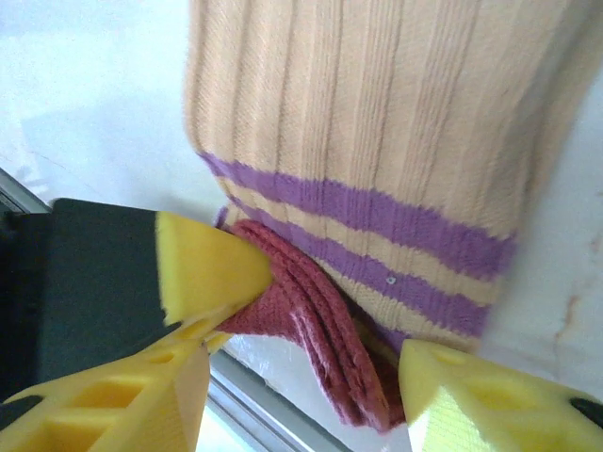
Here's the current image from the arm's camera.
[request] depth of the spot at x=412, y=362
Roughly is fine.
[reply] 0.08 m.
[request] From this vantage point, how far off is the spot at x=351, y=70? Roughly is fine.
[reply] 0.08 m.
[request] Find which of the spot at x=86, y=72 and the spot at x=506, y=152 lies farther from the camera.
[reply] The spot at x=86, y=72.
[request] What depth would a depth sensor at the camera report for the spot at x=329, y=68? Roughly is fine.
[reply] 0.08 m.
